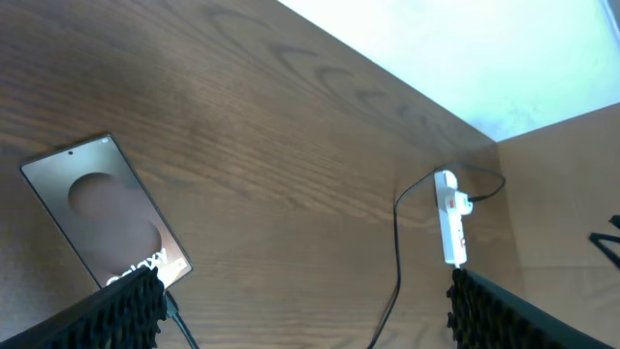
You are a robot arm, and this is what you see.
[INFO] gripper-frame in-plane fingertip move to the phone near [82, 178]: 8.4 inches to the left and 2.3 inches down
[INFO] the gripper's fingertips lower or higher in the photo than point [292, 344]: higher
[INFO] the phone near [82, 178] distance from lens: 11.4 inches
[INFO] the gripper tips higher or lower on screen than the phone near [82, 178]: lower
